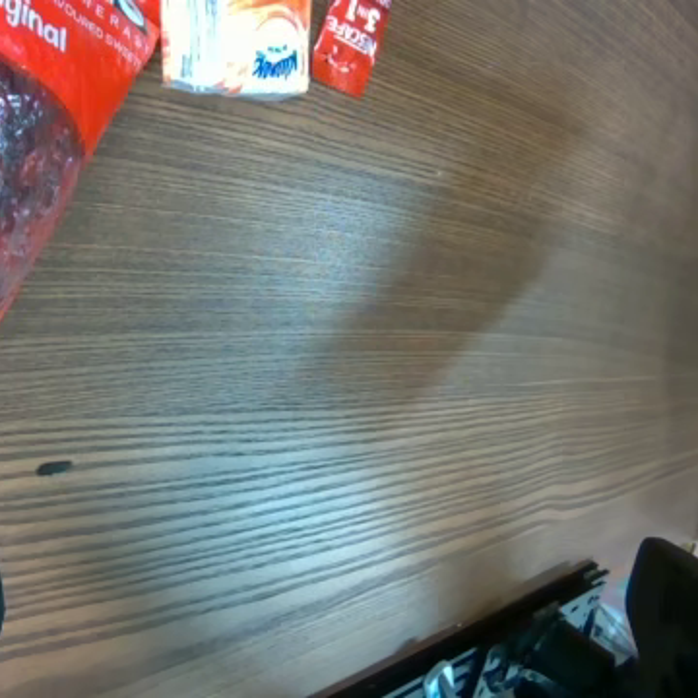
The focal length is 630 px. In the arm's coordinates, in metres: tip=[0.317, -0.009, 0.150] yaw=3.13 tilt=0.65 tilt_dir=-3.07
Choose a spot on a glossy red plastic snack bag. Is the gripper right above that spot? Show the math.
Glossy red plastic snack bag: at (346, 49)
Going straight down, the gripper lands at: (23, 293)
Gap right in the picture ≈ 0.138 m
Gap up in the picture ≈ 0.082 m
Picture right, in the arm's axes = (cos(yaw), sin(yaw)) = (cos(3.13), sin(3.13)) = (-1.000, 0.012)
Picture up, in the arm's axes = (-sin(yaw), cos(yaw)) = (-0.012, -1.000)
Move = gap right × picture right + gap up × picture up = 0.138 × (-1.000, 0.012) + 0.082 × (-0.012, -1.000) = (-0.139, -0.080) m
Goal = tip + move = (0.317, -0.009) + (-0.139, -0.080) = (0.178, -0.089) m
Distance to move = √((-0.139)² + (-0.080)²) = 0.160 m
Lined up (within 0.02 m)? 0.160 ≥ 0.02, so no
